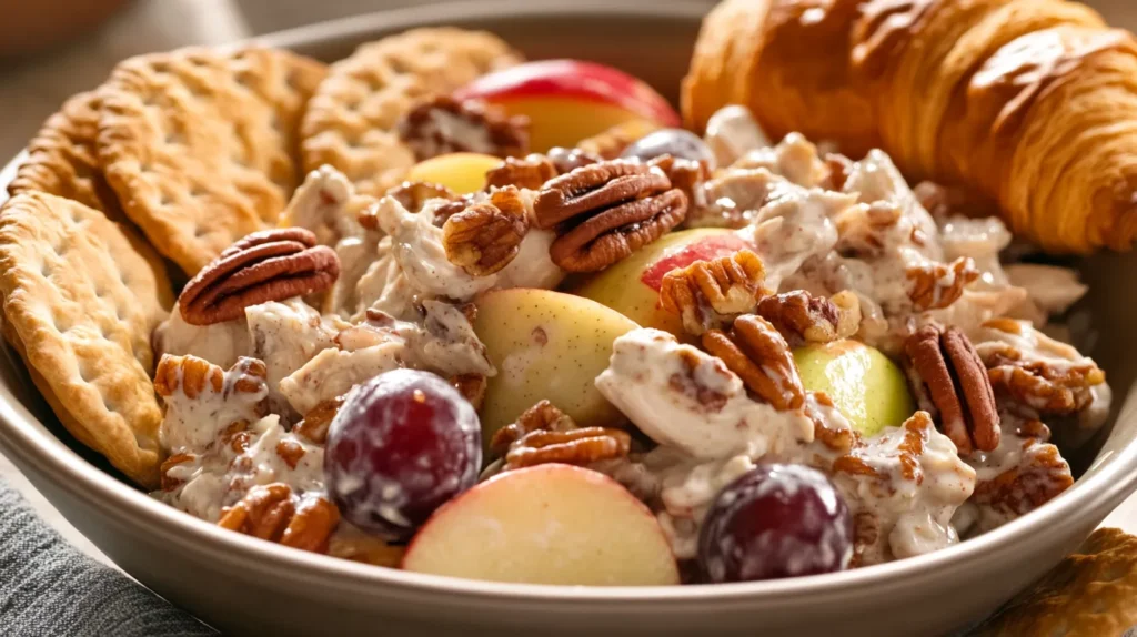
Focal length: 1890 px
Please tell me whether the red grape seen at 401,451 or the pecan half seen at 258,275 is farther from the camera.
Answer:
It would be the pecan half.
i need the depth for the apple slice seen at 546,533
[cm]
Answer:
Roughly 33.8 cm.
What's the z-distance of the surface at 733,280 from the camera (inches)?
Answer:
I'd estimate 14.6 in.
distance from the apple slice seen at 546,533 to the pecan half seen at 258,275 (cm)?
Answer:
They're about 9.5 cm apart.
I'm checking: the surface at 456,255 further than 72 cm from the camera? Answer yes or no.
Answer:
No.
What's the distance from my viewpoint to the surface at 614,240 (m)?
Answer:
Maybe 0.387 m.
